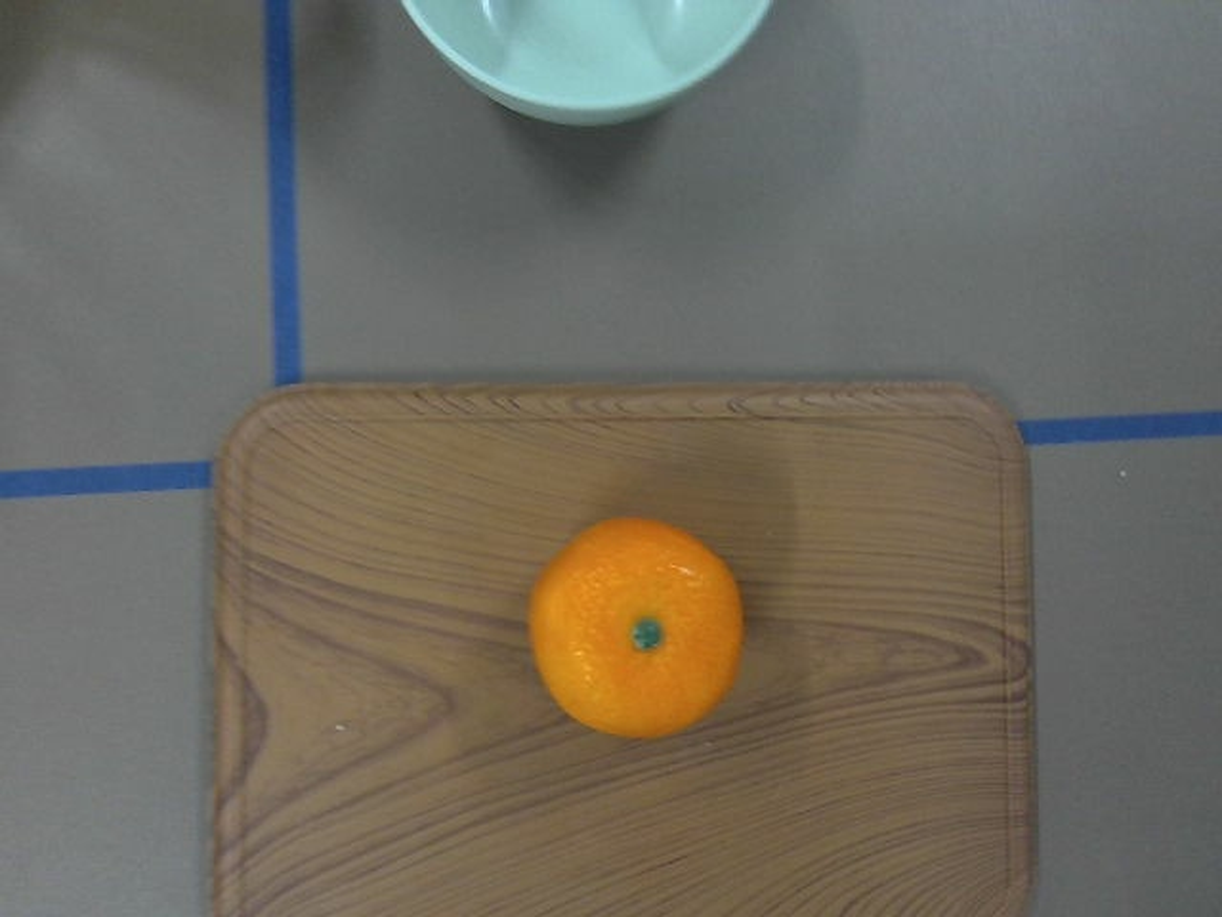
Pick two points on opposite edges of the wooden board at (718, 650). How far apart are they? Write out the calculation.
True size ≈ 30.0 cm
Opposite edges: (216, 650), (1030, 650)
Size in the image = 1030 − 216 = 814 px
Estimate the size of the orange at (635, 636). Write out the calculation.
True size ≈ 6.8 cm
Opposite edges: (635, 518), (635, 736)
Size in the image = 736 − 518 = 218 px
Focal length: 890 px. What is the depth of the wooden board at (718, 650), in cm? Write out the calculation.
Depth = focal length × true size ÷ size in the image = 890 × 30.0 ÷ 814 = 32.8 cm
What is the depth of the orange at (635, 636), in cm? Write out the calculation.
Depth = focal length × true size ÷ size in the image = 890 × 6.8 ÷ 218 = 27.8 cm
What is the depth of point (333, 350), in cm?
33.2
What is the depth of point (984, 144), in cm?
35.4
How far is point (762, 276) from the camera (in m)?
0.34
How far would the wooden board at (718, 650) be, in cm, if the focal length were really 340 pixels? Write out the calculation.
Depth = focal length × true size ÷ size in the image = 340 × 30.0 ÷ 814 = 12.5 cm
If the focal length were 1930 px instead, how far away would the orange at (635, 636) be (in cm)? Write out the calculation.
Depth = focal length × true size ÷ size in the image = 1930 × 6.8 ÷ 218 = 60.2 cm
